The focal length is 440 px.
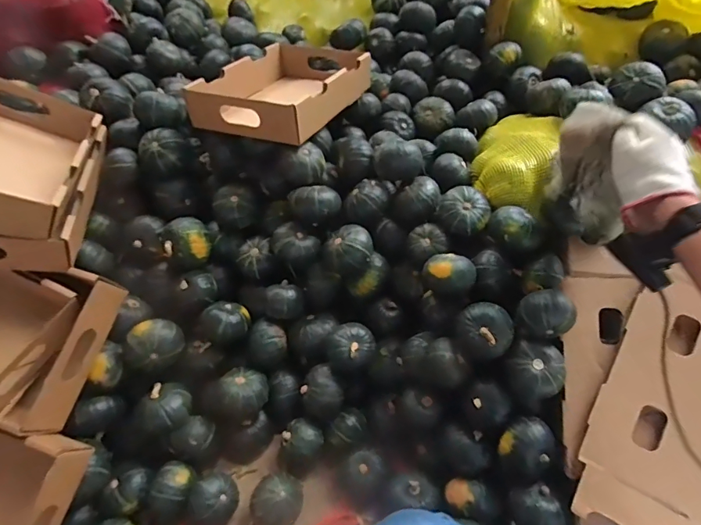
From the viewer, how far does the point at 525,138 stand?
750 millimetres

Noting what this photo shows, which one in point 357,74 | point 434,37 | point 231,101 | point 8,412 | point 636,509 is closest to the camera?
point 636,509

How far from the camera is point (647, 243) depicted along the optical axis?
442 mm

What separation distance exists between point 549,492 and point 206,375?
1.814 feet

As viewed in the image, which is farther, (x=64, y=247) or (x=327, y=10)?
(x=327, y=10)

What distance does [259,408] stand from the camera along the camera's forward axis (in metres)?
0.717

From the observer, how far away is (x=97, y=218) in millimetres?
787

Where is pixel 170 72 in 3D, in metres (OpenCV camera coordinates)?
(-0.393, -0.421, 1.011)

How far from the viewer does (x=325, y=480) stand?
75.2 centimetres

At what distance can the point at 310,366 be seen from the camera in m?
0.814

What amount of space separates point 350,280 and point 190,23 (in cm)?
74.5

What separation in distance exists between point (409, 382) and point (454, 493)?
17.0 centimetres

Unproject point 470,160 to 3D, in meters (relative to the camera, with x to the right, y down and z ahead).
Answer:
(0.225, -0.191, 0.807)

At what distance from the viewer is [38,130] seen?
2.603 feet

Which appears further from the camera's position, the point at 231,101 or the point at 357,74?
the point at 357,74

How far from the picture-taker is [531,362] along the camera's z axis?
0.603 m

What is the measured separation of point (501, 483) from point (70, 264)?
2.265ft

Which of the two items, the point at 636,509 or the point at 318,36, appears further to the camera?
the point at 318,36

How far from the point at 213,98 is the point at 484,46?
60.9 cm

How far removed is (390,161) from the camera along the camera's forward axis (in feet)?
2.341

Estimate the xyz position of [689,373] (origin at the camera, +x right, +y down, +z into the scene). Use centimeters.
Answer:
(46.5, 15.2, 57.1)

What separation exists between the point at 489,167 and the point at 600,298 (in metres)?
0.266

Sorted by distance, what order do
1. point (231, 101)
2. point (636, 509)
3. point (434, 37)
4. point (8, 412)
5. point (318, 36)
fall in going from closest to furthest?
1. point (636, 509)
2. point (8, 412)
3. point (231, 101)
4. point (434, 37)
5. point (318, 36)
